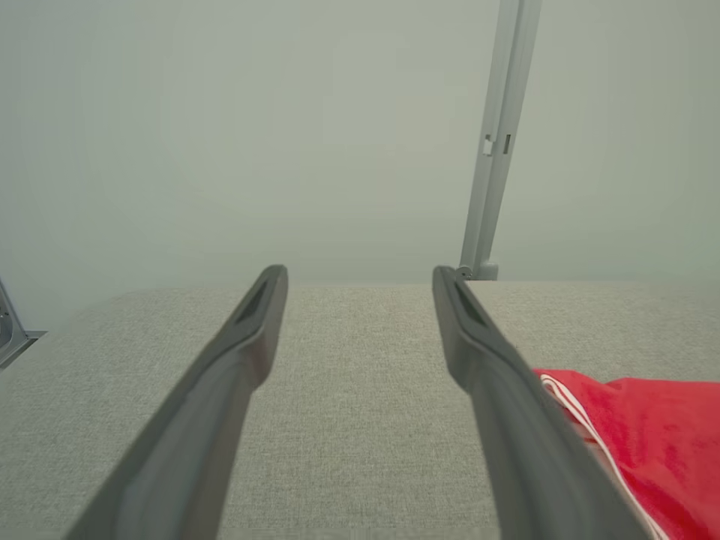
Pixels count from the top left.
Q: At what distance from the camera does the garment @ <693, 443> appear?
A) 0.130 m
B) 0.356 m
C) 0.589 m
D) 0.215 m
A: D
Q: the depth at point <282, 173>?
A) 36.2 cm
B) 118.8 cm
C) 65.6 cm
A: C
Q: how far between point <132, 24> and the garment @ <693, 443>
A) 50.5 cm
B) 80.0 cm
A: B
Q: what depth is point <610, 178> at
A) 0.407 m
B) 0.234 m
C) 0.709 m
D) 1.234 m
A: C
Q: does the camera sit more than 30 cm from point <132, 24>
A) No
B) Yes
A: B
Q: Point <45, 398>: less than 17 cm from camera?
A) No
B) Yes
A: A
